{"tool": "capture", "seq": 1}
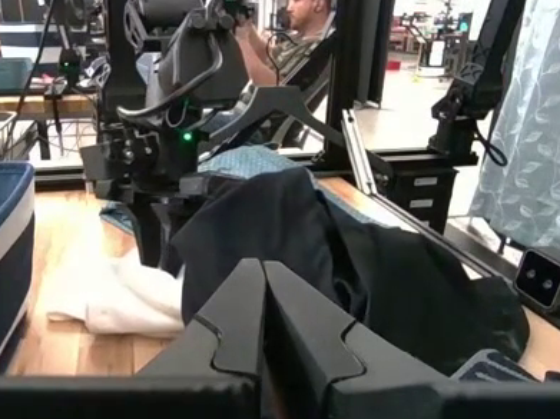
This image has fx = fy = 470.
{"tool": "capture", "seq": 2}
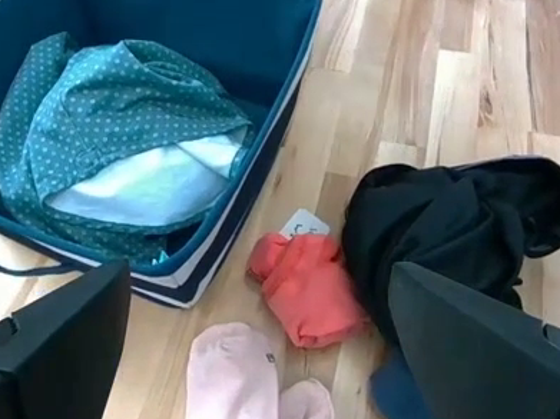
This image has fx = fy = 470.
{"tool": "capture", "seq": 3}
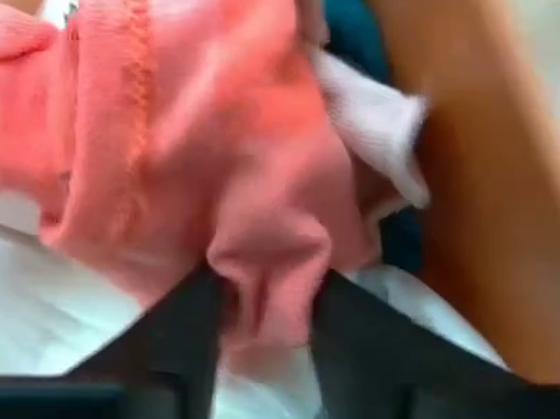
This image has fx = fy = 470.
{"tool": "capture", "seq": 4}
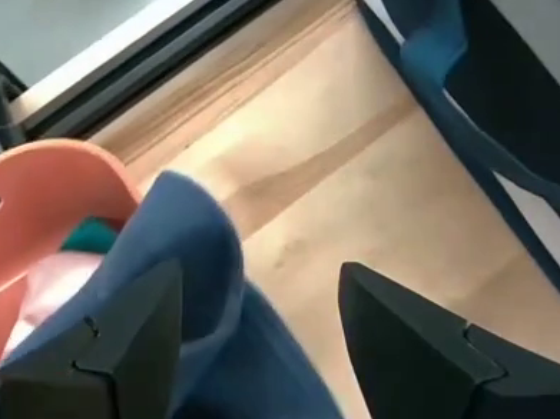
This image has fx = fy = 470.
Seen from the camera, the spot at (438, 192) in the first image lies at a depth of 107 cm.
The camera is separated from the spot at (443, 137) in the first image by 105 cm.
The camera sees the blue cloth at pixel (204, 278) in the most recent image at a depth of 11 cm.
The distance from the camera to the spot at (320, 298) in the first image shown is 9 cm.
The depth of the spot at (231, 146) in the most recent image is 25 cm.
